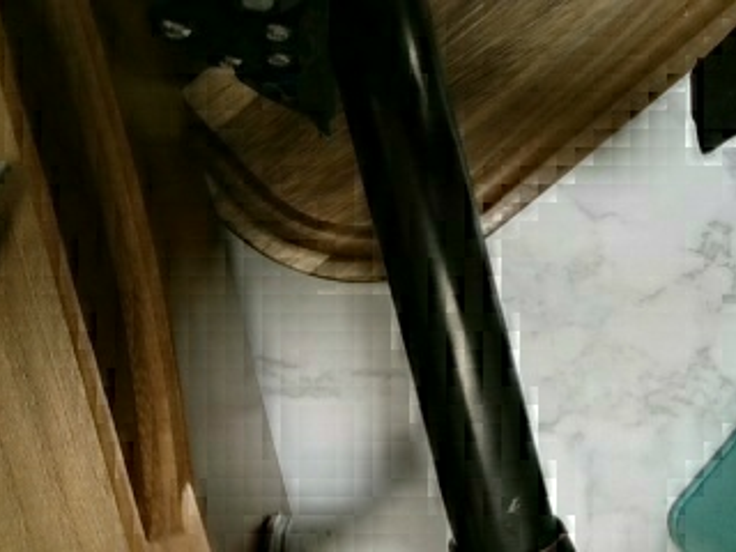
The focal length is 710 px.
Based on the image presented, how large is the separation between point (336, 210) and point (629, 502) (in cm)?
13.4

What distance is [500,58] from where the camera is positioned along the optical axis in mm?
210

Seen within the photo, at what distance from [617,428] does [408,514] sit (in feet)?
0.24

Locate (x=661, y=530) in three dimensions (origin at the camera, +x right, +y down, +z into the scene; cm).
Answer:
(9.6, 8.3, 23.3)

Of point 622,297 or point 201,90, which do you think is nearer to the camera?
point 201,90

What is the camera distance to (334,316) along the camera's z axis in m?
0.22

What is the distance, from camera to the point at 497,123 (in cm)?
21.2

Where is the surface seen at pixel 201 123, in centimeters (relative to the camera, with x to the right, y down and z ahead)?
(-4.8, -4.4, 20.4)

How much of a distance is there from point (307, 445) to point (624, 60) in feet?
0.50

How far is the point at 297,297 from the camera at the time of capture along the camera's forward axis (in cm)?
22.3

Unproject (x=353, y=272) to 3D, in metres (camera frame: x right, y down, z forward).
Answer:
(-0.004, -0.001, 0.207)

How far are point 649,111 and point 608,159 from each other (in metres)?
0.02

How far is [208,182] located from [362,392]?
0.264 feet

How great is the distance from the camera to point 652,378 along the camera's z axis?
0.753 feet

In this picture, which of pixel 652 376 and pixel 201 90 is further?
pixel 652 376

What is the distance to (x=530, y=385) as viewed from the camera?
0.23m

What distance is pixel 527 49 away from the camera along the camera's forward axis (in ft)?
0.69

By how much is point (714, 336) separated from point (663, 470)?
0.152 feet

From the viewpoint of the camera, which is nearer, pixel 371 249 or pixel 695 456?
pixel 371 249

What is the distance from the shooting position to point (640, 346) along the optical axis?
9.00 inches

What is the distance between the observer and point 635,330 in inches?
8.99
